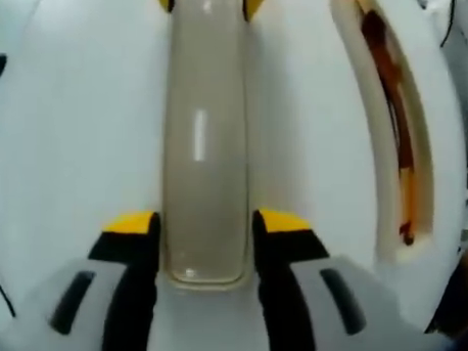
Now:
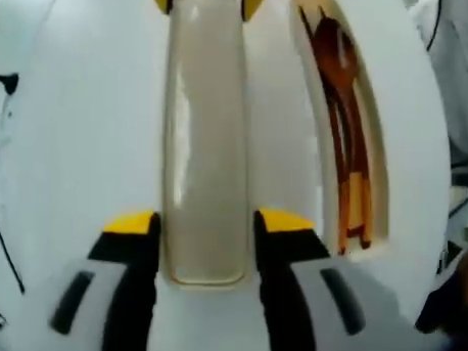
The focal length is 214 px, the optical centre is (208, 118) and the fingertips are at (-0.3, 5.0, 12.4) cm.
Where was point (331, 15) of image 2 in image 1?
[369, 10]
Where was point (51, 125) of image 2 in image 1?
[43, 120]
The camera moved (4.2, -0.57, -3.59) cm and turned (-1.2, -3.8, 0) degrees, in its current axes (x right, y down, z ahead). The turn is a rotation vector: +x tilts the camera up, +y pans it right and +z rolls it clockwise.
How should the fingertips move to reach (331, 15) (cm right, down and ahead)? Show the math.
In image 1: (369, 10)
Lens distortion: too large to triangulate
Depth by eye ≈ 17.0 cm
Right of the camera ≈ 12.3 cm
Down from the camera ≈ -10.3 cm
From the fingertips = (right, down, depth) - fingertips = (12.3, -10.3, 17.0) - (-0.3, 5.0, 12.4) = (12.6, -15.3, 4.6) cm
Would the fingertips close on that exact spot? no
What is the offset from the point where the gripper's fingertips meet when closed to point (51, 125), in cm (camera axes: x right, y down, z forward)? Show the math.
In image 1: (43, 120)
Lens distortion: too large to triangulate
Depth by eye ≈ 19.8 cm
Right of the camera ≈ -18.1 cm
Down from the camera ≈ 0.8 cm
From the fingertips = (right, down, depth) - fingertips = (-18.1, 0.8, 19.8) - (-0.3, 5.0, 12.4) = (-17.8, -4.2, 7.4) cm
Would the fingertips close on that exact spot? no
